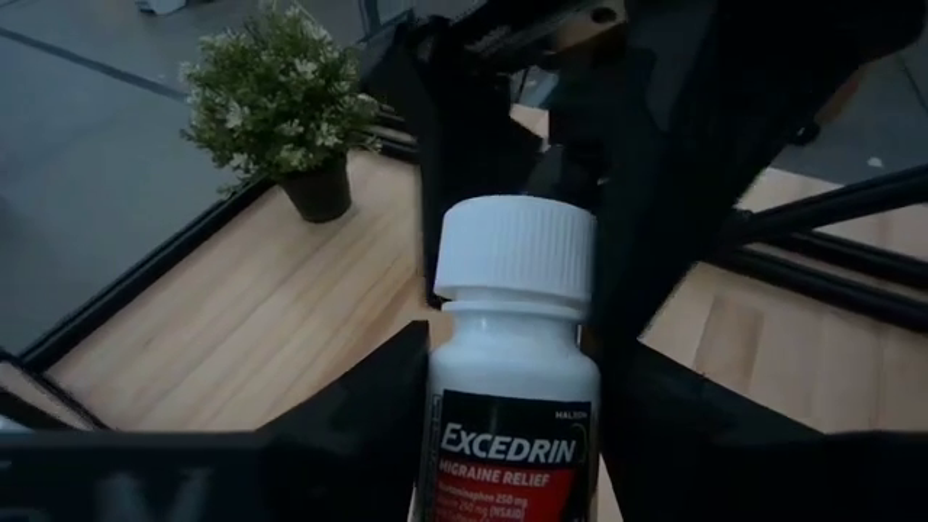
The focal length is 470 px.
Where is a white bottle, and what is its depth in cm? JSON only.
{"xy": [511, 456], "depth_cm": 7.8}
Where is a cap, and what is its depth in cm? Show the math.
Location: (516, 238)
Endpoints: (442, 243), (591, 256)
Span in pixels = √((591 - 442)² + (256 - 243)²) = 150 px
Actual span ≈ 3.0 cm
Distance = focal length · actual span / span in pixels = 470 · 3.0 / 150 = 9.4 cm
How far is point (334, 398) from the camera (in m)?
0.068
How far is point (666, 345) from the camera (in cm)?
42.7
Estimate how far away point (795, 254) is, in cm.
47.4
